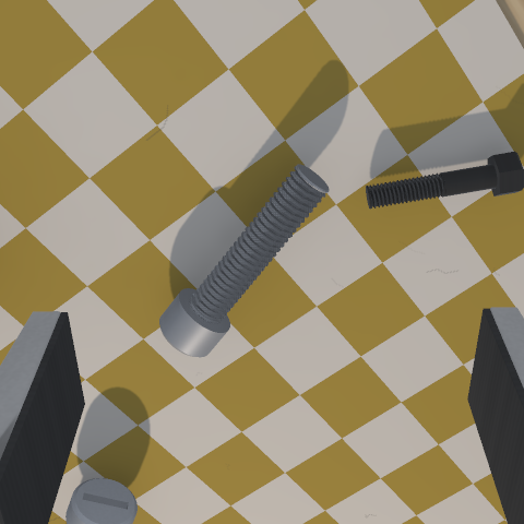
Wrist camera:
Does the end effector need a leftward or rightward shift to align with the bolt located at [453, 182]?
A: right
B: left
A: right
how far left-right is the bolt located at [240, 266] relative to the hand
Left 0.9 cm.
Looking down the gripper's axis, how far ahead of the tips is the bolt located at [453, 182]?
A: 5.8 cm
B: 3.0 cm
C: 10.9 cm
A: 5.8 cm
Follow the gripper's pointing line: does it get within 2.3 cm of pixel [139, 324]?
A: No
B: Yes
A: No
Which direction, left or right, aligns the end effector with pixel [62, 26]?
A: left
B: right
A: left
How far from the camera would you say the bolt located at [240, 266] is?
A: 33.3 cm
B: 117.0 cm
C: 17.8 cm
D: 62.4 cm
C: 17.8 cm
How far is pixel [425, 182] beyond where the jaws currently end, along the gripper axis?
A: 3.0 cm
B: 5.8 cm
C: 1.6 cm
B: 5.8 cm
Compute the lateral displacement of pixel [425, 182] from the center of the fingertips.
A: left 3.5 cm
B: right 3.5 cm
B: right 3.5 cm
